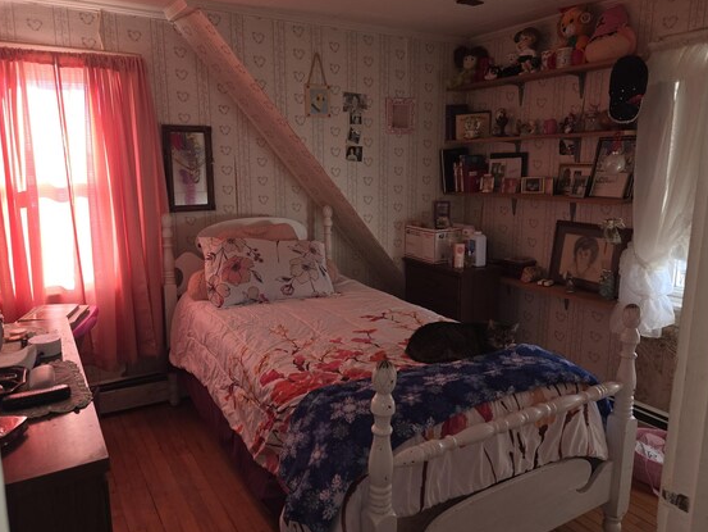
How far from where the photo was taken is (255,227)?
11.3 feet

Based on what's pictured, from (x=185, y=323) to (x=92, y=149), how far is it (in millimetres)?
1068

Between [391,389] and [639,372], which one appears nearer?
[391,389]

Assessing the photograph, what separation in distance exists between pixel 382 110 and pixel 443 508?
8.75 ft

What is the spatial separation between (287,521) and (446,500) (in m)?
0.48

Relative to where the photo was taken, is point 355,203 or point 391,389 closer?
point 391,389

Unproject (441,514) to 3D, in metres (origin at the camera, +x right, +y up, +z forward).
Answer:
(0.26, -0.73, 1.64)

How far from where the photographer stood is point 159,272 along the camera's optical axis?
3244 millimetres

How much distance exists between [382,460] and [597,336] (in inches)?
91.5

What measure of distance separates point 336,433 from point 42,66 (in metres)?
2.48

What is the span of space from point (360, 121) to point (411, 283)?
3.90 feet

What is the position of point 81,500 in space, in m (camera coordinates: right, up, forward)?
(-0.63, -0.54, 1.28)

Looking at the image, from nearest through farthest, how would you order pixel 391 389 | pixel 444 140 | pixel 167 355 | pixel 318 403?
pixel 391 389
pixel 318 403
pixel 167 355
pixel 444 140

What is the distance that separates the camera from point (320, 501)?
1534 mm

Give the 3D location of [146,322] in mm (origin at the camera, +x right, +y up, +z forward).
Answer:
(-1206, -327, 3211)

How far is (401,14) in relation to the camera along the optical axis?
10.7ft

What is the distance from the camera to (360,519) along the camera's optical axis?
156cm

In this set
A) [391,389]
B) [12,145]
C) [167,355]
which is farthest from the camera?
[167,355]

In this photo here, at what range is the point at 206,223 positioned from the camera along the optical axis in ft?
11.2

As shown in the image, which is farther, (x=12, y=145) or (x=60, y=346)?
(x=12, y=145)

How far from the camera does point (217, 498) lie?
245 centimetres

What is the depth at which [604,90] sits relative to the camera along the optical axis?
3107 mm

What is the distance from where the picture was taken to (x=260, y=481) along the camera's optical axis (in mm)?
2206
